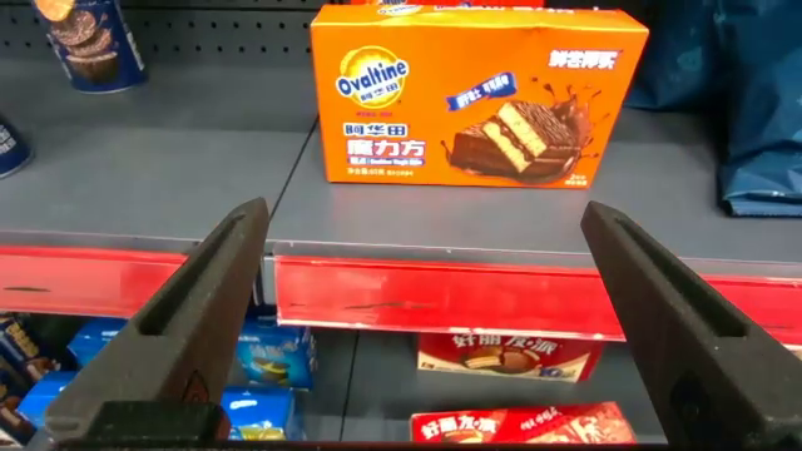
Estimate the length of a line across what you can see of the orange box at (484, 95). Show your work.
Actual span ≈ 18.4 cm
Opposite edges: (318, 91), (622, 100)
Span in the image = sqrt((622 - 318)^2 + (100 - 91)^2) = 304 px
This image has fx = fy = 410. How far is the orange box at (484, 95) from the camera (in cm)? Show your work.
Distance from the camera = focal length * actual span / span in the image = 410 * 18.4 / 304 = 24.8 cm
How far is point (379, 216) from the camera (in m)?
0.252
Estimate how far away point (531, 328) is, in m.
0.243
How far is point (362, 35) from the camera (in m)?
0.230
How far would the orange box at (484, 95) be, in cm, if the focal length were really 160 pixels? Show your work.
Distance from the camera = focal length * actual span / span in the image = 160 * 18.4 / 304 = 9.7 cm
